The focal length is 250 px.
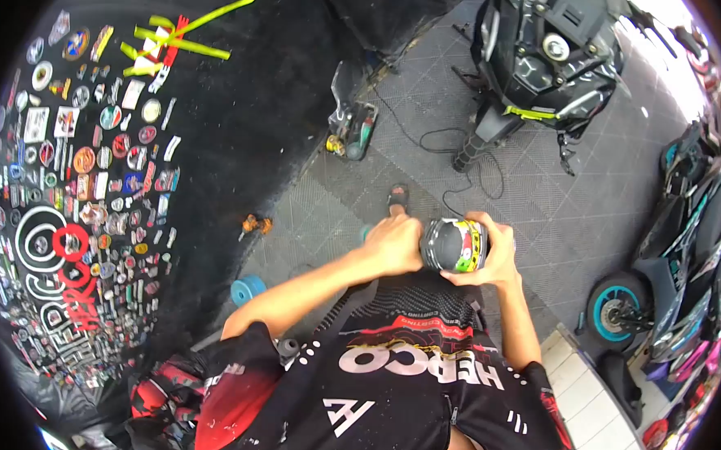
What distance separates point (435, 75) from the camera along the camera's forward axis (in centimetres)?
135.9

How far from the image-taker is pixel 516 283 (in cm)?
34.8

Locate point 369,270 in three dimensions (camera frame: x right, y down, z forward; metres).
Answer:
(0.012, 0.065, 0.355)

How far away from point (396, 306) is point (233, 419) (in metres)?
0.28

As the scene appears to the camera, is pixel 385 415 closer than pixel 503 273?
Yes

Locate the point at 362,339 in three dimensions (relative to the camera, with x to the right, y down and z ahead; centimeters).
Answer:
(0.2, 14.9, 30.5)

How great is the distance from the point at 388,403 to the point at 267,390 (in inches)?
4.88

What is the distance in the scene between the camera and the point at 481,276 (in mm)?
343

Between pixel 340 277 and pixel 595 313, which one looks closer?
pixel 340 277

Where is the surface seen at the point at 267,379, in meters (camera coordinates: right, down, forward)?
(-0.103, 0.169, 0.225)

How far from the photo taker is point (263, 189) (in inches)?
59.52

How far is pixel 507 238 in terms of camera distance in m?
0.34

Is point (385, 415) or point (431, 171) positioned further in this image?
point (431, 171)

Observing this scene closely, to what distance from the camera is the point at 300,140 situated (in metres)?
1.41

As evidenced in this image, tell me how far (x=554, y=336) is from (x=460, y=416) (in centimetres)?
158.5

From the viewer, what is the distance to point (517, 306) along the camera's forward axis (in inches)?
13.55

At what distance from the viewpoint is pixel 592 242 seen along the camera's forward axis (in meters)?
1.14

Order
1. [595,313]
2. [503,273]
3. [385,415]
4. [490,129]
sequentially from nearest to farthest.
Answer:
1. [385,415]
2. [503,273]
3. [490,129]
4. [595,313]

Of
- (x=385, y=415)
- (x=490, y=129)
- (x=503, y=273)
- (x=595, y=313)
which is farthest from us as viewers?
(x=595, y=313)

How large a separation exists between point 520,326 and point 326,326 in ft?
1.06

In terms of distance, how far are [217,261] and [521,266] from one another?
6.492ft

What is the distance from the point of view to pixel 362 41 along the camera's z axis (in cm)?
108.3

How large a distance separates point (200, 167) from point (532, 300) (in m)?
1.98
